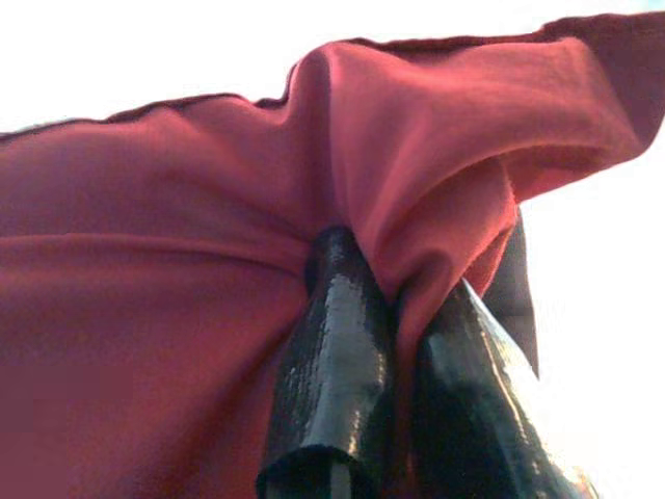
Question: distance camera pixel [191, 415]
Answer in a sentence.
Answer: The distance between the lens and pixel [191, 415] is 7.8 cm.

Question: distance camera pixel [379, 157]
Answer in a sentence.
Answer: The distance between the lens and pixel [379, 157] is 7.3 cm.

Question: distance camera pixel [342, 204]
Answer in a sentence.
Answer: The distance between the lens and pixel [342, 204] is 8.8 cm.

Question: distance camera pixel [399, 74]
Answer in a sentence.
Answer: The distance between the lens and pixel [399, 74] is 7.9 cm.

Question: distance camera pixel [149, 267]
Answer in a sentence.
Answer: The distance between the lens and pixel [149, 267] is 9.8 cm.

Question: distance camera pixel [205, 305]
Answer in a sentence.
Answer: The distance between the lens and pixel [205, 305] is 9.5 cm.

